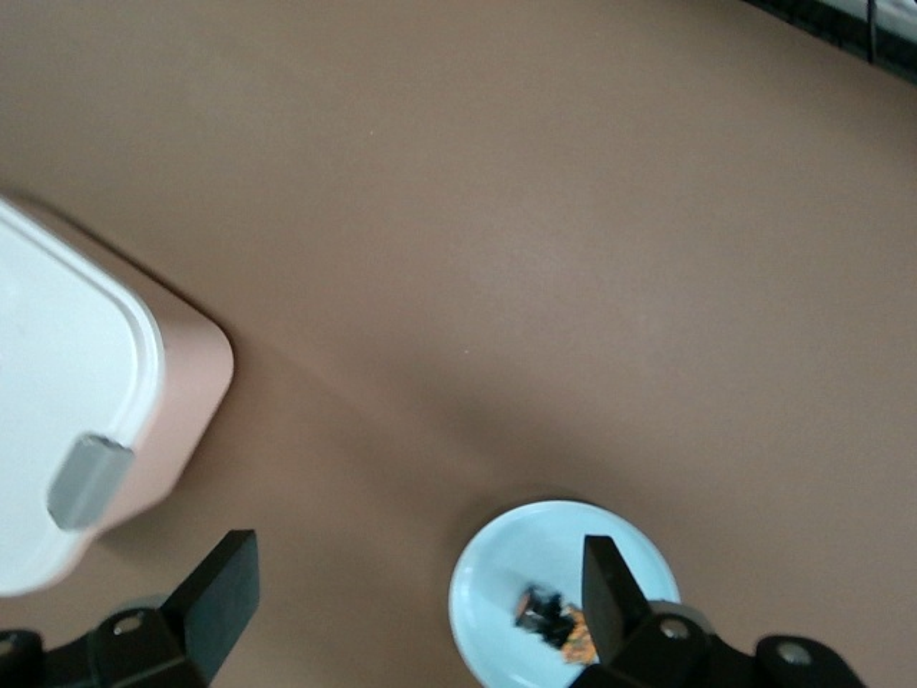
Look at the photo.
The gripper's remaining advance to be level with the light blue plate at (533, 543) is 288 millimetres.
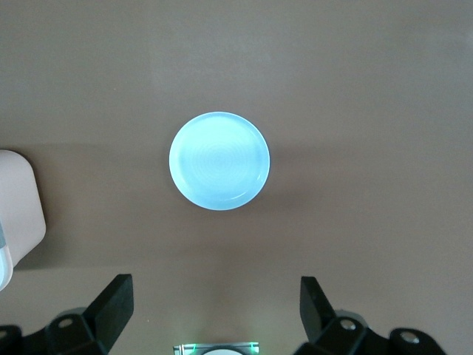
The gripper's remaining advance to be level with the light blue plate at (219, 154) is 382 millimetres.
